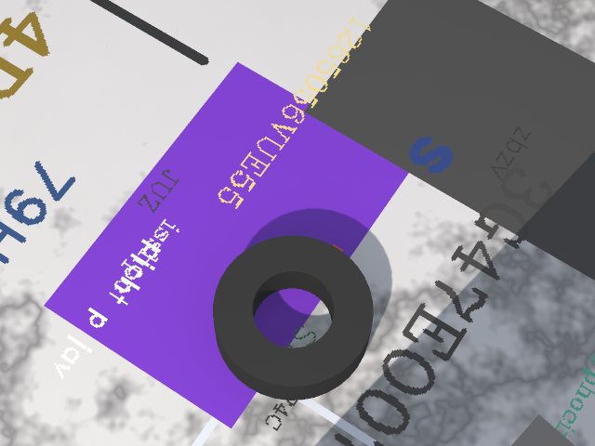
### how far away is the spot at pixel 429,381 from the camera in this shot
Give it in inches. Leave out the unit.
19.0

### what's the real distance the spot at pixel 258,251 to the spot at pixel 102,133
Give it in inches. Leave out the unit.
3.8

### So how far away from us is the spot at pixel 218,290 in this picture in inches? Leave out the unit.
18.8

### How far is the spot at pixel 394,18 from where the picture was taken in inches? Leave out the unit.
21.8

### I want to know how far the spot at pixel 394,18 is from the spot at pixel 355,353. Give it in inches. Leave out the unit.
6.7

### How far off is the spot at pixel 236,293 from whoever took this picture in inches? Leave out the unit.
18.8

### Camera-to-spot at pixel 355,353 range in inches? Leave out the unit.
18.4

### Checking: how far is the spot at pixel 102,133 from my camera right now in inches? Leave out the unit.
20.7

